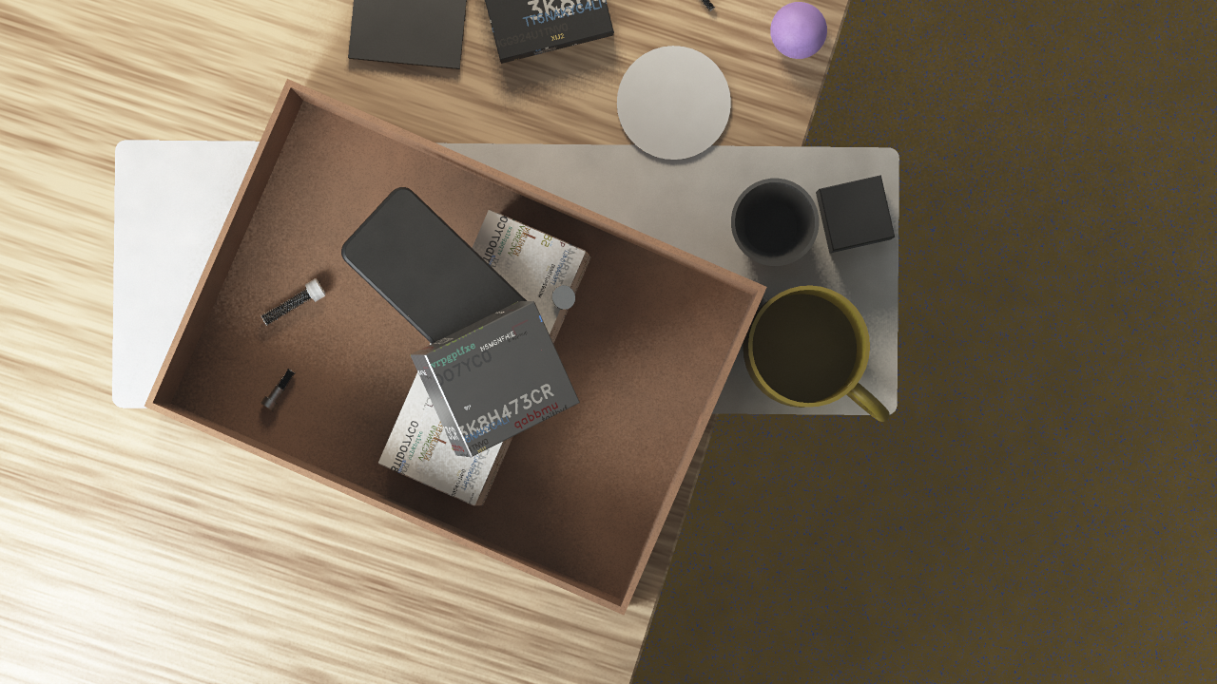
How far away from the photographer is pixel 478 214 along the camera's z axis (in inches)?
113.70

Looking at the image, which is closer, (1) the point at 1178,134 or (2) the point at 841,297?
(2) the point at 841,297

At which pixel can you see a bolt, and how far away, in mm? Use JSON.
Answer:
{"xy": [277, 391], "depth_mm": 2875}

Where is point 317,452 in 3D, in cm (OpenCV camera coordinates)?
(-22.0, 8.4, 288.5)

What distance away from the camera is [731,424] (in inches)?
140.67

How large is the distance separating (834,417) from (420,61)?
2.706 feet

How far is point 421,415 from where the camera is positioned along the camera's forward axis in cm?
282.2

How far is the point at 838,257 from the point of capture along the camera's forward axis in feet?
9.484

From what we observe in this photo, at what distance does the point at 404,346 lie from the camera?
2886mm

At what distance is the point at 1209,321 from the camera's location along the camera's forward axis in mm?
3575

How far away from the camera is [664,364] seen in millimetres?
2886

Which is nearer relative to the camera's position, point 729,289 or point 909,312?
point 729,289

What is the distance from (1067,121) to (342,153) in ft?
3.076

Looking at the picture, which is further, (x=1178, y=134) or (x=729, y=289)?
(x=1178, y=134)

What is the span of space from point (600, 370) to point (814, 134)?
752 millimetres

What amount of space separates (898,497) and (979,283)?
0.703ft

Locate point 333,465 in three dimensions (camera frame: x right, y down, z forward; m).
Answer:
(-0.208, 0.094, 2.884)

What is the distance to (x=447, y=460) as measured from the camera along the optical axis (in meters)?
2.819

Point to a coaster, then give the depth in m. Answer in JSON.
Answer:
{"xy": [673, 103], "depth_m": 2.889}
